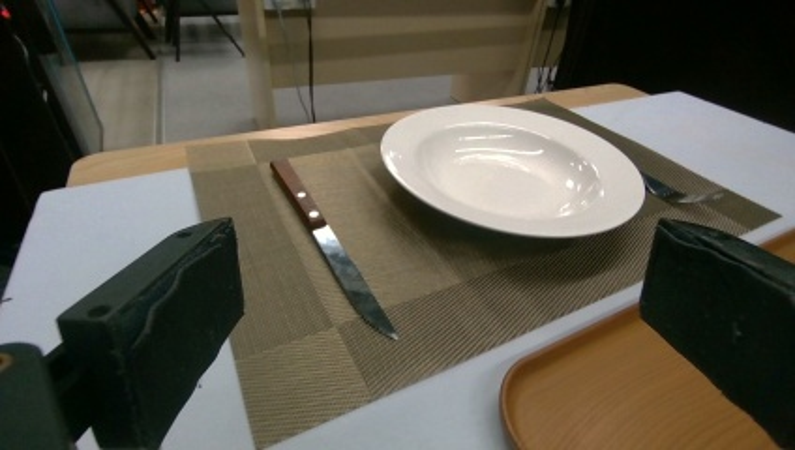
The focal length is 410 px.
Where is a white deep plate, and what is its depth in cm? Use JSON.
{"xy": [501, 164], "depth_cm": 38.5}
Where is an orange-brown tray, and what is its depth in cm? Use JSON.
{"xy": [606, 392], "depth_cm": 20.9}
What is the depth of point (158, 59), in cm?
269.4
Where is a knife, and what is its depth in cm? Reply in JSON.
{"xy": [360, 295], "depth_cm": 25.3}
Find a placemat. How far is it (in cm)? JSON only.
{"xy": [471, 284], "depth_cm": 27.0}
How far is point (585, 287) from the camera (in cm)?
27.4
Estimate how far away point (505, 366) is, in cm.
22.1
